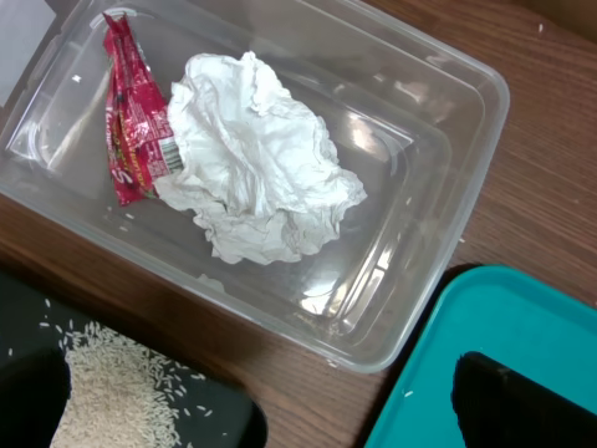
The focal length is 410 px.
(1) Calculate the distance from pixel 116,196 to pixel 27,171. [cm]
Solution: 7.3 centimeters
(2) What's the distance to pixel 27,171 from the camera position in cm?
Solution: 30.0 centimeters
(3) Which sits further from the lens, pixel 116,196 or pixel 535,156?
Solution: pixel 535,156
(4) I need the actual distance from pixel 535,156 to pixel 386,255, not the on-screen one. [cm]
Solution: 15.4 centimeters
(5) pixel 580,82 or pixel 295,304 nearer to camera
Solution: pixel 295,304
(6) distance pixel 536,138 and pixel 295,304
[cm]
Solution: 24.5 centimeters
